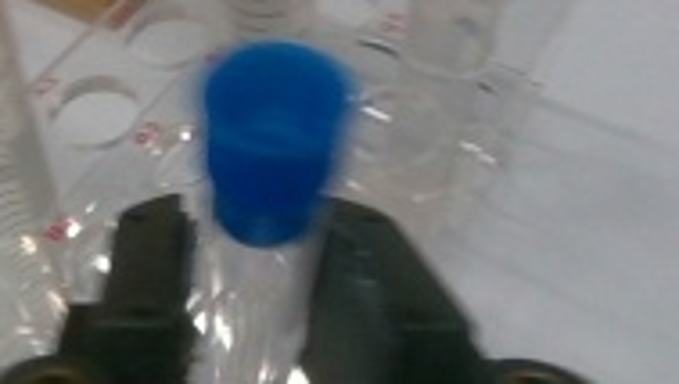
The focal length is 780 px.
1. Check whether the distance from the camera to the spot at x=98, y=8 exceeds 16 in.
no
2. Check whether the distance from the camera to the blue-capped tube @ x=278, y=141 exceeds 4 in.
no
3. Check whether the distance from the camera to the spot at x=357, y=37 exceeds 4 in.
yes
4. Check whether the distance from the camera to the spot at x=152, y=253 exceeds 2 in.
yes
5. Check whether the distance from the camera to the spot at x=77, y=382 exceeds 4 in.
no
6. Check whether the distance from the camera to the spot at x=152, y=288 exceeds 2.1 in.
yes
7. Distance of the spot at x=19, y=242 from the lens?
4.8 in
